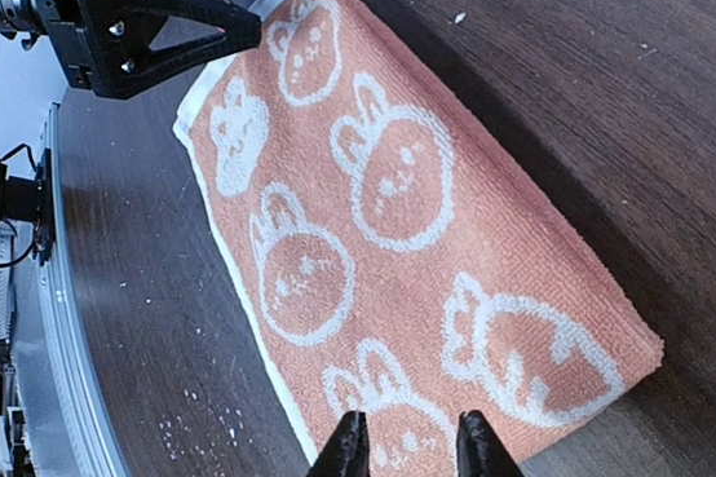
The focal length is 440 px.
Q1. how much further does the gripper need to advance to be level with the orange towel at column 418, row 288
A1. 5.3 centimetres

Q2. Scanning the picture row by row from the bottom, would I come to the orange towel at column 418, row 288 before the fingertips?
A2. no

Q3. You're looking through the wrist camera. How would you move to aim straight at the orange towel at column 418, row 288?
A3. right: 0.2 centimetres, up: 0.3 centimetres

